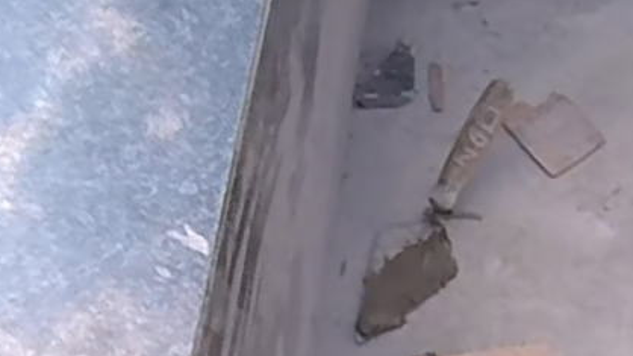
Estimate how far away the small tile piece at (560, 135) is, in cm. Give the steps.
Edges: (515, 102), (574, 166)
Physical span: about 9.0 cm
Span in pixels = sqrt((574 - 515)^2 + (166 - 102)^2) = 87 px
Focal length: about 880 px
Distance from the camera = focal length * physical span / span in pixels = 880 * 9.0 / 87 = 91.0 cm
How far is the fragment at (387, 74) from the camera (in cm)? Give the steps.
Edges: (398, 40), (398, 107)
Physical span: about 7.1 cm
Span in pixels = 107 - 40 = 67 px
Distance from the camera = focal length * physical span / span in pixels = 880 * 7.1 / 67 = 93.3 cm
